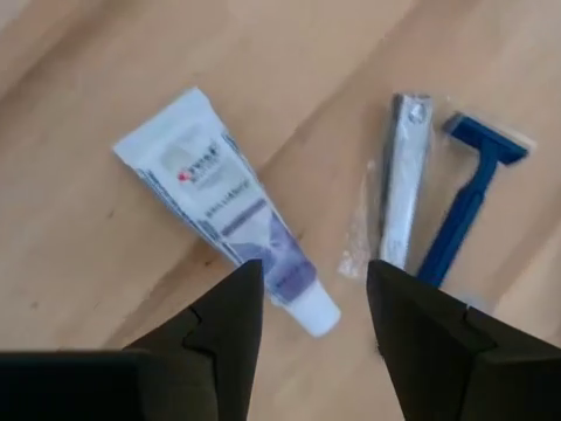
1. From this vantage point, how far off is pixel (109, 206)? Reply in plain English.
Pixel (109, 206) is at a depth of 136 mm.
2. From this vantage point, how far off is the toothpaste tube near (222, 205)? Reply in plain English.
The toothpaste tube near (222, 205) is at a depth of 136 mm.
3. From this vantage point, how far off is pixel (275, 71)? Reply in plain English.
Pixel (275, 71) is at a depth of 146 mm.
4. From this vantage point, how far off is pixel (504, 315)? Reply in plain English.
Pixel (504, 315) is at a depth of 196 mm.
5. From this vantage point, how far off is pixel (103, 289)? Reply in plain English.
Pixel (103, 289) is at a depth of 139 mm.
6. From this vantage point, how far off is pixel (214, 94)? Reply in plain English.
Pixel (214, 94) is at a depth of 141 mm.
